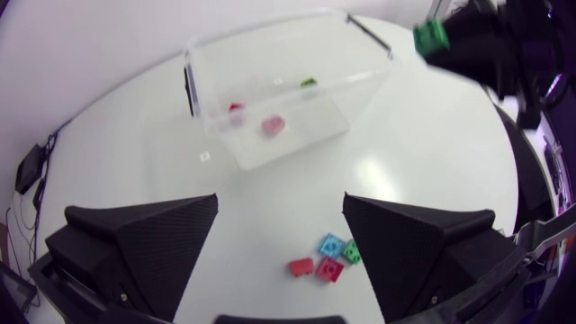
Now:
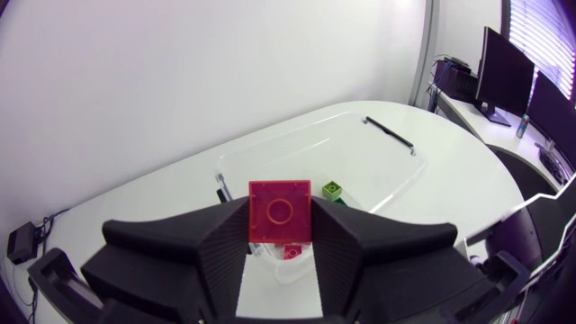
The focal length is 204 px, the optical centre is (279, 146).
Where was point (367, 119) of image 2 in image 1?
[349, 18]
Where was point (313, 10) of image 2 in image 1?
out of view
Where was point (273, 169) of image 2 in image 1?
[245, 55]
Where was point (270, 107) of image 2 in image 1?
[267, 10]
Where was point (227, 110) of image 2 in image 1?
[222, 11]
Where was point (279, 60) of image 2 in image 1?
out of view
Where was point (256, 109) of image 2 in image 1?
[252, 11]
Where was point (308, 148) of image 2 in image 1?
[283, 39]
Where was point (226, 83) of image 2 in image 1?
out of view
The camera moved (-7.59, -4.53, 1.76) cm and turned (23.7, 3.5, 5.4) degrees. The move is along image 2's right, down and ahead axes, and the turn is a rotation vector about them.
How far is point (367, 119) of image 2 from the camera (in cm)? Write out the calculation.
Match in image 1: (349, 18)
Lens distortion: too large to triangulate
Estimated depth ≈ 34.7 cm
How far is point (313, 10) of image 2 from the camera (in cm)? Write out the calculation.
Match in image 1: out of view, so can't triangulate
Estimated depth ≈ 53.5 cm
